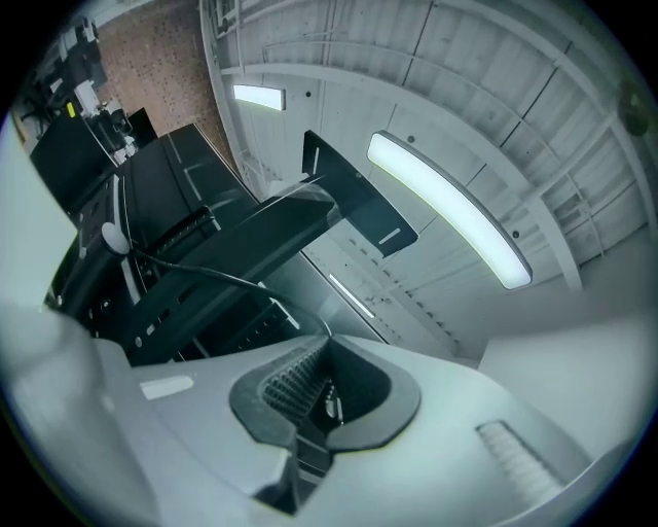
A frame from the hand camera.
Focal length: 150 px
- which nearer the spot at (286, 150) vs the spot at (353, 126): the spot at (353, 126)
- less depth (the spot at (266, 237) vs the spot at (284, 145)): the spot at (266, 237)
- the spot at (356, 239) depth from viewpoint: 216.3 centimetres
